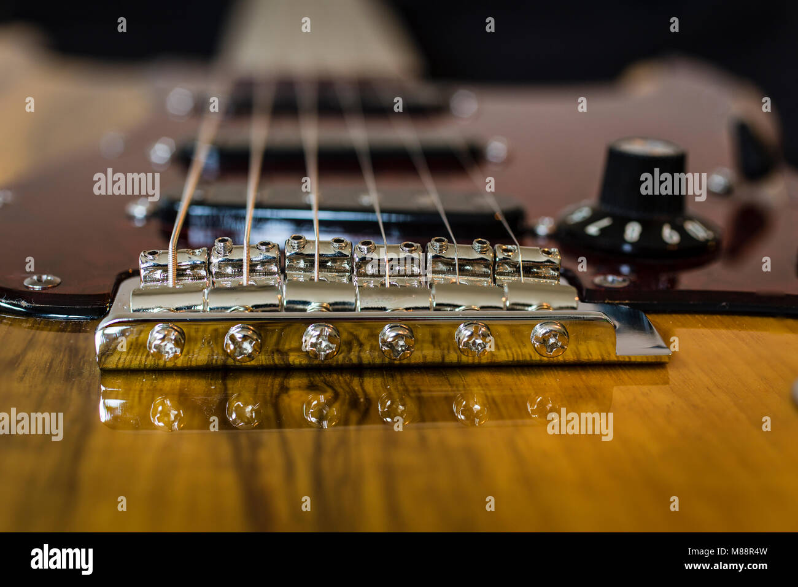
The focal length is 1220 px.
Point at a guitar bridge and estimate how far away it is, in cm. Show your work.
Location: (363, 310)
Edges: (112, 307), (646, 318)
Size in pixels = √((646 - 112)² + (318 - 307)²) = 534 px
Actual size ≈ 7.9 cm
Distance from the camera = focal length × actual size / size in pixels = 1220 × 7.9 / 534 = 18.0 cm
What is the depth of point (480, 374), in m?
0.181
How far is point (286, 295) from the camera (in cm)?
17.9
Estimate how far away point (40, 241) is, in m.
0.212
